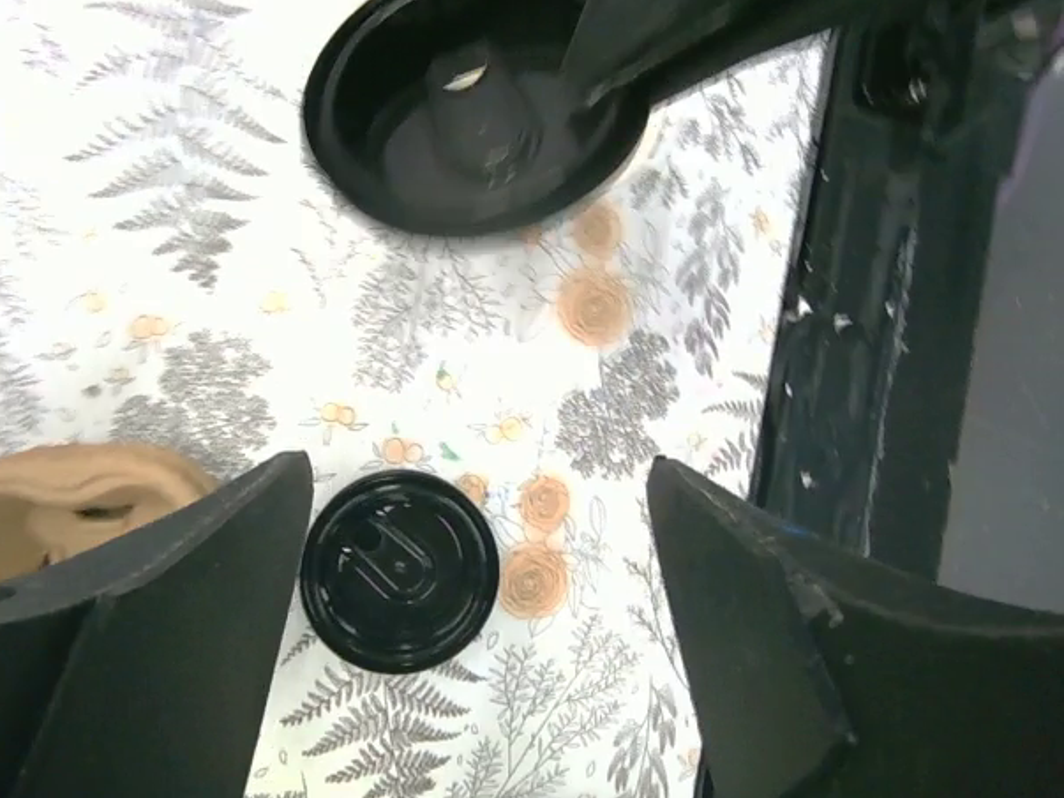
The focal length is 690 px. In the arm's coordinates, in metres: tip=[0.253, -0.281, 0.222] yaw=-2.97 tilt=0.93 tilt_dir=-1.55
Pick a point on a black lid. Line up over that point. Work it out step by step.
Black lid: at (399, 574)
Spot straight below the gripper: (403, 440)
Error right in the image ≈ -0.003 m
Error up in the image ≈ -0.062 m
Image right, in the arm's axes = (cos(yaw), sin(yaw)) = (cos(-2.97), sin(-2.97)) = (-0.985, -0.171)
Image up, in the arm's axes = (-sin(yaw), cos(yaw)) = (0.171, -0.985)
Move = error right × image right + error up × image up = -0.003 × (-0.985, -0.171) + (-0.062) × (0.171, -0.985) = (-0.008, 0.062) m
New position = tip + move = (0.253, -0.281) + (-0.008, 0.062) = (0.245, -0.219) m
Distance to move = √((-0.008)² + 0.062²) = 0.063 m
Lined up already (within 0.02 m)? 0.063 ≥ 0.02, so no
